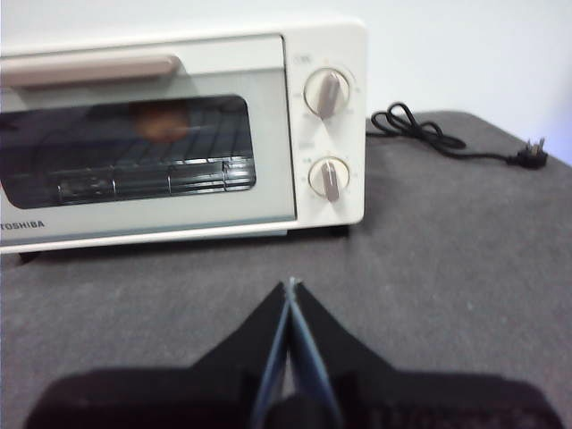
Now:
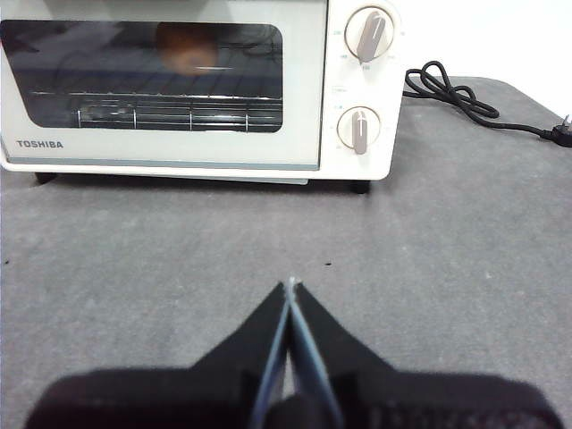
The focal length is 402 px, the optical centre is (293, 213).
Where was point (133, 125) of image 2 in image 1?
[113, 195]
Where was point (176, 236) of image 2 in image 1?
[162, 301]
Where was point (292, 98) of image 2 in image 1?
[263, 157]
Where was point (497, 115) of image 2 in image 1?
[463, 146]
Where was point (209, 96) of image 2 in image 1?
[184, 161]
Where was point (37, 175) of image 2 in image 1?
[20, 255]
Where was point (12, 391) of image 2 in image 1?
out of view
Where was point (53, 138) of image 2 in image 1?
[33, 219]
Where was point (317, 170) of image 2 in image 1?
[295, 220]
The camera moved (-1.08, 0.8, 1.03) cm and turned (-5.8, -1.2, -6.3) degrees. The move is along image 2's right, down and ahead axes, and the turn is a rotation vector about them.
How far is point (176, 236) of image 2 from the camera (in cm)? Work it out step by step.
Same point in image 1: (162, 301)
Lens distortion: small
Corrected for the turn = (162, 301) rotated by (5.8, 1.2, 6.3) degrees = (167, 245)
Shift in x = 167 − 176 = -9 px, too small to triangulate
Depth by eye ≈ 33.8 cm
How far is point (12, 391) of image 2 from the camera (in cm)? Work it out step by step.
Same point in image 1: out of view, so can't triangulate
Depth by eye ≈ 22.2 cm
